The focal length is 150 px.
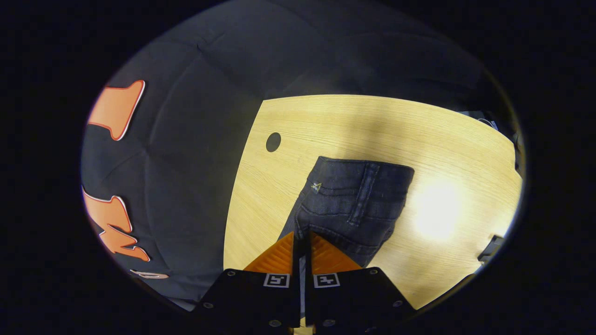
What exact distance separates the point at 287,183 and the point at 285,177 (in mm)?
15

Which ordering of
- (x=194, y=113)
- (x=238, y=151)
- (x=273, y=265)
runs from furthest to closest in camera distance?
1. (x=238, y=151)
2. (x=194, y=113)
3. (x=273, y=265)

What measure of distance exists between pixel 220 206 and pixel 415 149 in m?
0.544

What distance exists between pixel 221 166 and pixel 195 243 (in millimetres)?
354

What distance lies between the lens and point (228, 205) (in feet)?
1.527

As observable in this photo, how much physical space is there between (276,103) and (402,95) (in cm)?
55.6

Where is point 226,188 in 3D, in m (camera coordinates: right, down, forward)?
(-0.235, 0.061, 0.438)

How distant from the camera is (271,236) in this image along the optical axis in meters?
0.319

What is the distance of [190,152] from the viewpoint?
304mm

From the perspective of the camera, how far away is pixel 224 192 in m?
0.434

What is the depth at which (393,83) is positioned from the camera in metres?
0.449

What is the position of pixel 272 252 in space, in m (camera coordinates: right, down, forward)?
(-0.020, 0.069, 0.095)

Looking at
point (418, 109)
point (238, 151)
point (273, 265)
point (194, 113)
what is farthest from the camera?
point (238, 151)

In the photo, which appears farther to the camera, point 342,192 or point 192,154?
point 192,154

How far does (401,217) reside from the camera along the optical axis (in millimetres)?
168

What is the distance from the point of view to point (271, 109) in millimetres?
394

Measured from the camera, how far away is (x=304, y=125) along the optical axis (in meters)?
0.307

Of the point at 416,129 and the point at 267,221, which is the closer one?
the point at 416,129

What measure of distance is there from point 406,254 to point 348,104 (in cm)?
31.6

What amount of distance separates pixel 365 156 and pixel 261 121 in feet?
1.068

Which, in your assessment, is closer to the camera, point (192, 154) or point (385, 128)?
point (385, 128)

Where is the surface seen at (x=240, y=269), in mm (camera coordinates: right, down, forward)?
(-214, 407, 404)

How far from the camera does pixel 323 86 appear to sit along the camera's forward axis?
507 millimetres
